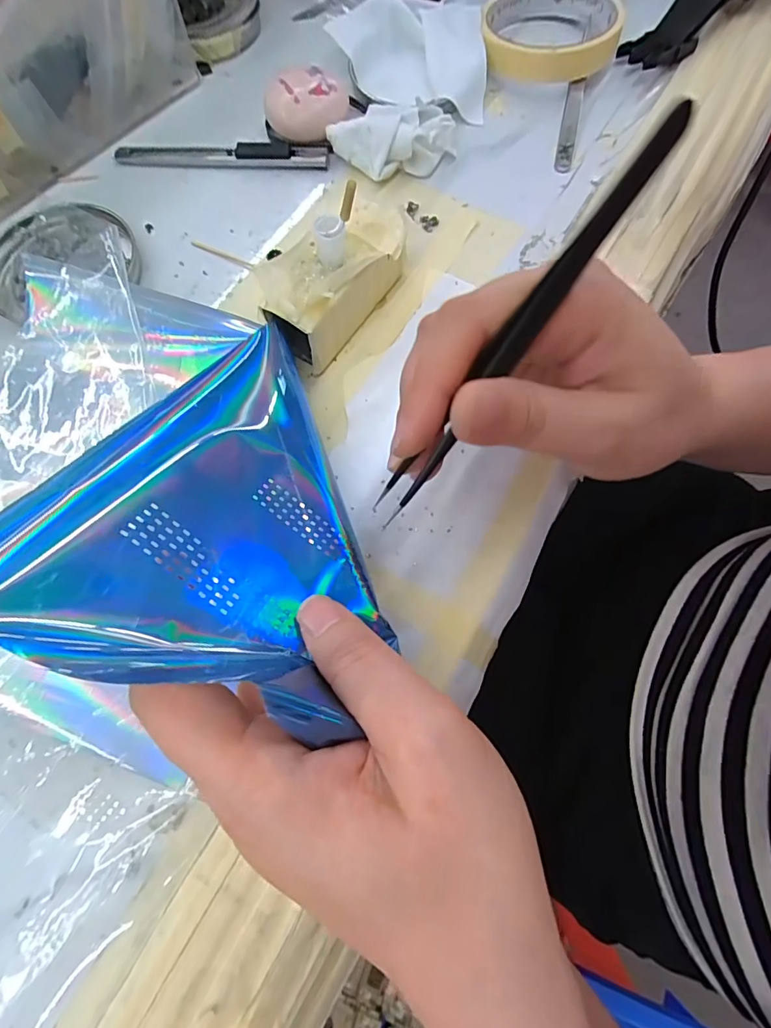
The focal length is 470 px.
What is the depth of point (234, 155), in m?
0.272
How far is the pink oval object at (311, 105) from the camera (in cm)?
27.3
